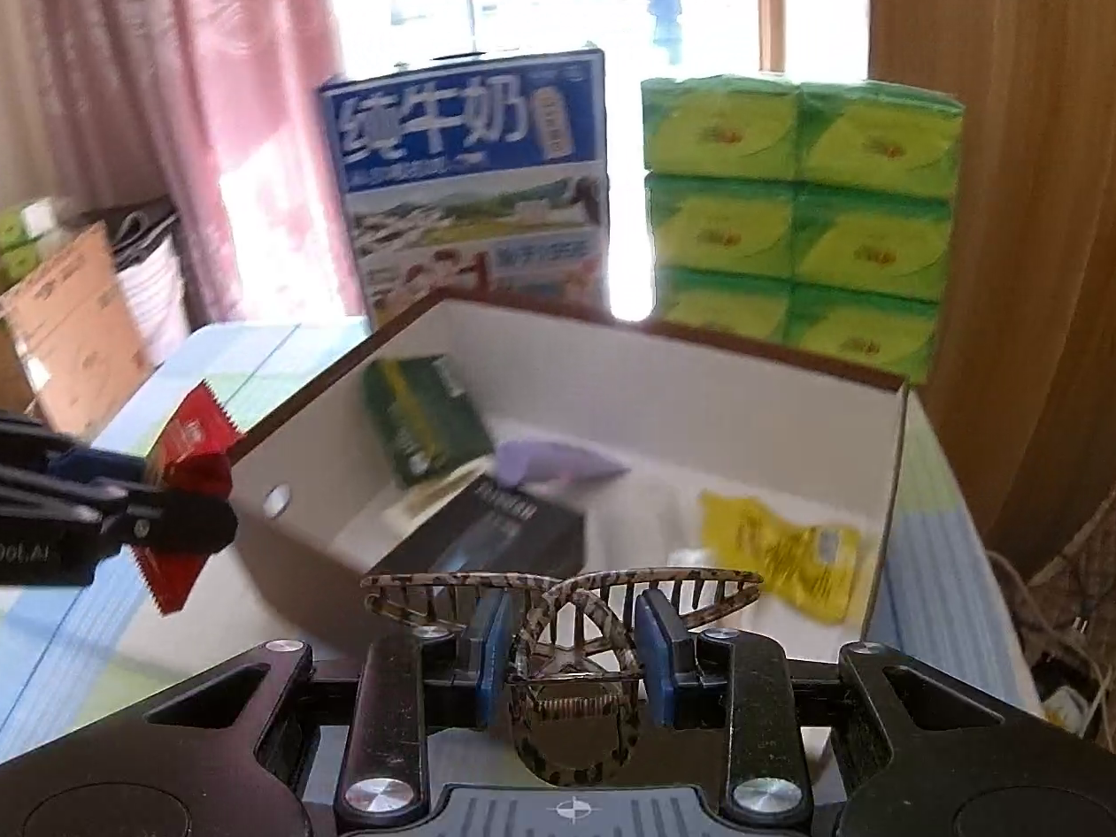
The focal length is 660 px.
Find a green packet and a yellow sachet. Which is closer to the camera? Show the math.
Green packet: pixel (424, 414), depth ≈ 46.3 cm
Yellow sachet: pixel (803, 562), depth ≈ 39.3 cm
Depths: 39.3 < 46.3
Closer to the camera: yellow sachet
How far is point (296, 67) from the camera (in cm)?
124.0
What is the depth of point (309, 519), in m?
0.422
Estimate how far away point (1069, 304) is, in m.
0.595
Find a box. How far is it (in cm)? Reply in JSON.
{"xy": [473, 171], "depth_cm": 49.2}
